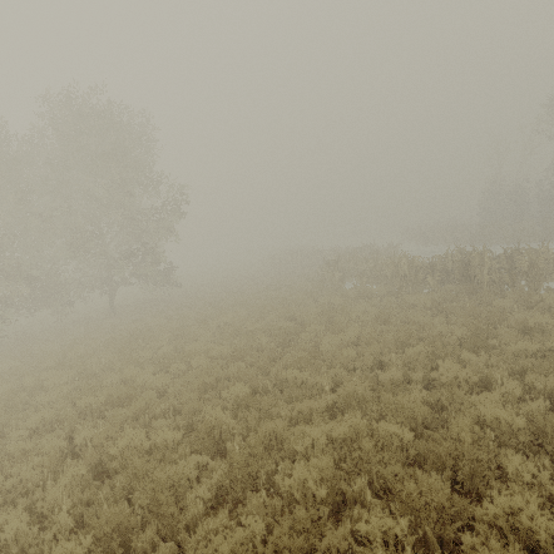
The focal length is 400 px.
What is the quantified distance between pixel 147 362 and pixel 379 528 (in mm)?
10006

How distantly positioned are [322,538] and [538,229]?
33.3 m

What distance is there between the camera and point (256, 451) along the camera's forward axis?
6.58 metres

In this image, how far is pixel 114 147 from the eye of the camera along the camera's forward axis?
21153 millimetres

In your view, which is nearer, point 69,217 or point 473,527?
point 473,527

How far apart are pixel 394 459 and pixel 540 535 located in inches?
70.8

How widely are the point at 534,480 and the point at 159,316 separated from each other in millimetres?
19076

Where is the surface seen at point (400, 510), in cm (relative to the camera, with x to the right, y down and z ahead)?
(142, 273, 524)

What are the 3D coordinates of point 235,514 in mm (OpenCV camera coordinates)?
(-637, 3335, 6050)

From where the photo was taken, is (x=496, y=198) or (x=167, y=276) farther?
(x=496, y=198)

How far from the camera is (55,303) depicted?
22965 mm

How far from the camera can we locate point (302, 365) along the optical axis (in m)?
10.3

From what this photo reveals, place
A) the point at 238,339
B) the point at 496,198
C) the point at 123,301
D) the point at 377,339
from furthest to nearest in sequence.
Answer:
the point at 496,198, the point at 123,301, the point at 238,339, the point at 377,339

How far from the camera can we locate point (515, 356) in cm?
1021

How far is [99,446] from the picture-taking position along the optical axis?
7.65 metres

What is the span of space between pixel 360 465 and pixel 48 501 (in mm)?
4584

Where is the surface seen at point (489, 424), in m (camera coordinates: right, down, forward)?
(3.16, 2.17, 6.65)

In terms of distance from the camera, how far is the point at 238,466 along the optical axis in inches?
233

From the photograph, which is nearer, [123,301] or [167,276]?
[167,276]

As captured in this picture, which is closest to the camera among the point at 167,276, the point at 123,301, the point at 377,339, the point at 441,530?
the point at 441,530

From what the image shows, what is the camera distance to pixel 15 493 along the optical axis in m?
6.64

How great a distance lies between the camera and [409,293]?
1793cm

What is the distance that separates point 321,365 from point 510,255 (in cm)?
1133
